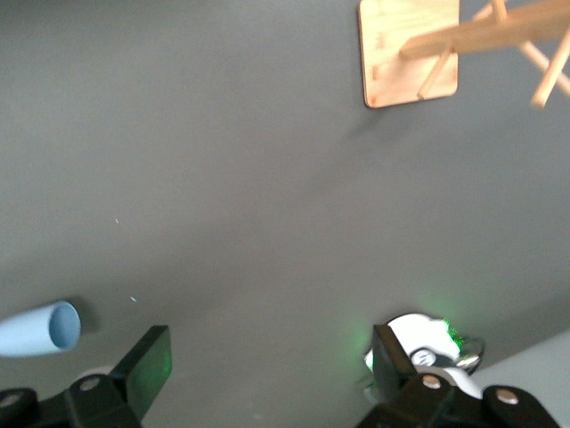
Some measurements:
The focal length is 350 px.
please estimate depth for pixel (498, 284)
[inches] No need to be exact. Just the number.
29

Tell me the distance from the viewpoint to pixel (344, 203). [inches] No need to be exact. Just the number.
25

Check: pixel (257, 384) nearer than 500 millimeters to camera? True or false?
false

